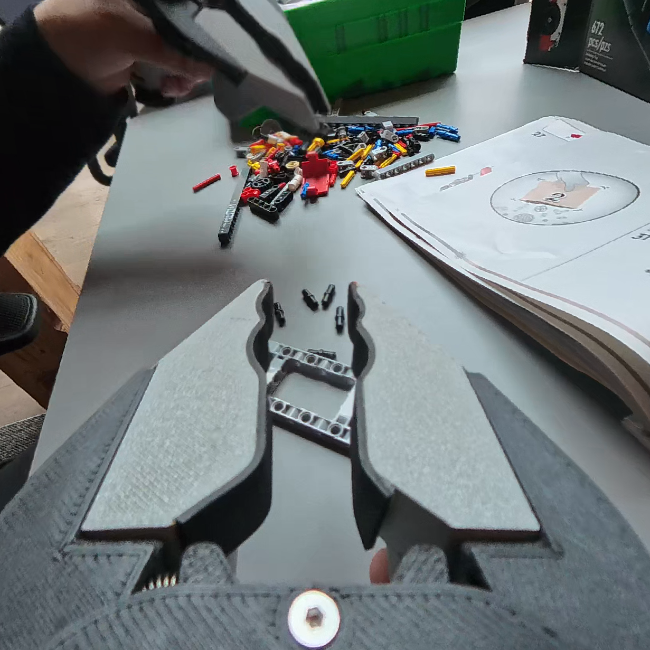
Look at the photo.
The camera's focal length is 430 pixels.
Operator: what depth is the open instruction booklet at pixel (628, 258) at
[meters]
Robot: It's 0.206 m away.
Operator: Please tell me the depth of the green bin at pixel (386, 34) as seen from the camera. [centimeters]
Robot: 46.6 cm or so.
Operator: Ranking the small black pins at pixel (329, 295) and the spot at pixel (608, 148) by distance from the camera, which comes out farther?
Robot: I think the spot at pixel (608, 148).
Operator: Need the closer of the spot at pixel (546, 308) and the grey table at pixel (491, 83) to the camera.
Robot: The spot at pixel (546, 308), by the look of it.
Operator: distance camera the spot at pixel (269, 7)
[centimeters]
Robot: Depth: 29.1 cm.
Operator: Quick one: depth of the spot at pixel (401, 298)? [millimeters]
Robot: About 258 mm from the camera.
